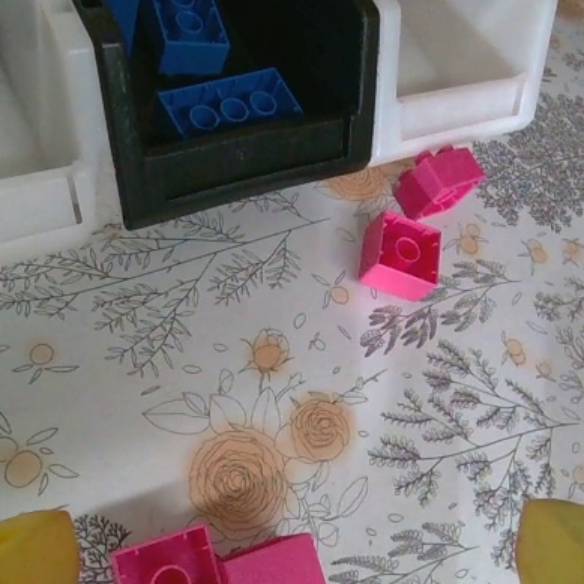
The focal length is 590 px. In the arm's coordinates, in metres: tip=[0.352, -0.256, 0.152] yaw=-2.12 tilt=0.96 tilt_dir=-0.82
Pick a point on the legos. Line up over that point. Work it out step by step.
Legos: pixel (407, 252)
Spot straight below the gripper: (174, 571)
Error right in the picture ≈ 0.101 m
Error up in the picture ≈ 0.140 m
Picture right, in the arm's axes = (cos(yaw), sin(yaw)) = (cos(-2.12), sin(-2.12)) = (-0.522, -0.853)
Picture up, in the arm's axes = (-sin(yaw), cos(yaw)) = (0.853, -0.522)
Move = error right · picture right + error up · picture up = 0.101 · (-0.522, -0.853) + 0.140 · (0.853, -0.522) = (0.067, -0.159) m
New position = tip + move = (0.352, -0.256) + (0.067, -0.159) = (0.419, -0.415) m
Distance to move = √(0.067² + (-0.159)²) = 0.173 m
Already lined up (within 0.02 m)? 0.173 ≥ 0.02, so no
